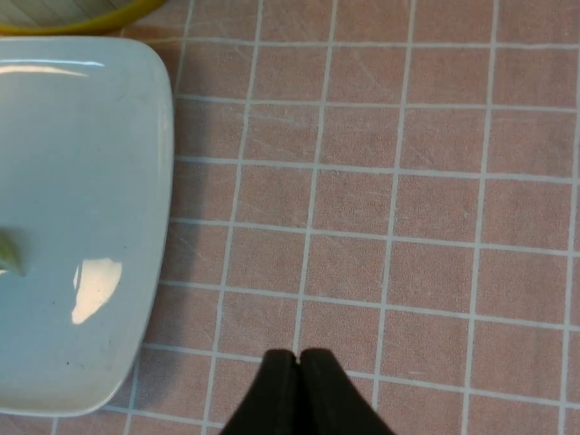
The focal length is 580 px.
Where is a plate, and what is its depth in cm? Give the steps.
Location: (45, 128)
Endpoints: (13, 38), (13, 414)
Apparent span = 414 - 38 = 376 px
Physical span ≈ 24.2 cm
Depth = focal length × physical span / apparent span = 580 × 24.2 / 376 = 37.3 cm
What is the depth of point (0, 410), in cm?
35.1
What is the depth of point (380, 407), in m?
0.320
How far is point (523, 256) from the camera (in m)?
0.318
